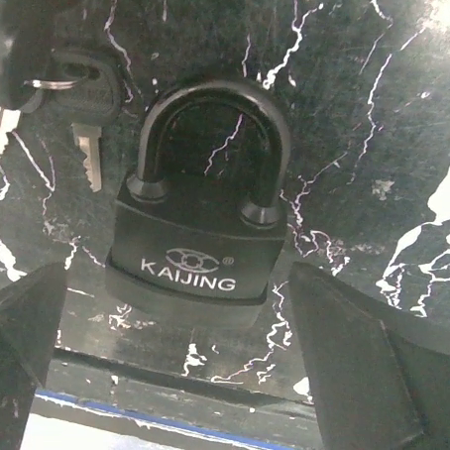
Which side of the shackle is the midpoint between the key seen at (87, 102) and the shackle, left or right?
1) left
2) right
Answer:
1)
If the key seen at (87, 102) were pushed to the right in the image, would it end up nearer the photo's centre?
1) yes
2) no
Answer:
1)
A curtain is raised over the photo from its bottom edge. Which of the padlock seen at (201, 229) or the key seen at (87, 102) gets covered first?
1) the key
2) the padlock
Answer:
2)
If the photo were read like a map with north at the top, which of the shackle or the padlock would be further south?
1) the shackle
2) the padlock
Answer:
2)
